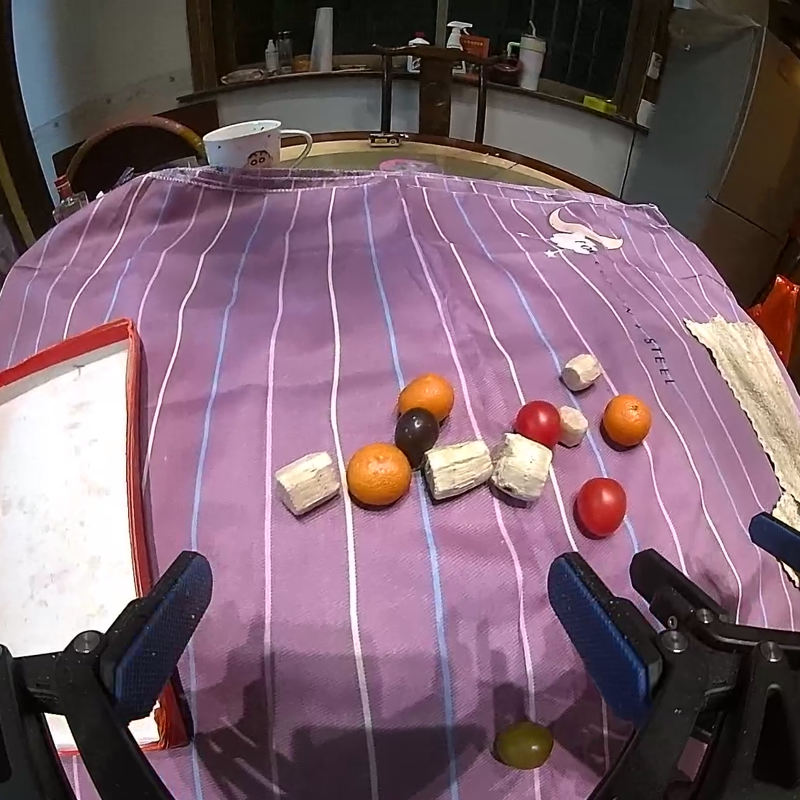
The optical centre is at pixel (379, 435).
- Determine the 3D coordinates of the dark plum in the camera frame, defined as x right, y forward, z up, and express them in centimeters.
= 2.0, 21.4, 0.2
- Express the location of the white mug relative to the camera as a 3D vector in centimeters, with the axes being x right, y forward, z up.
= -15.3, 36.2, 34.6
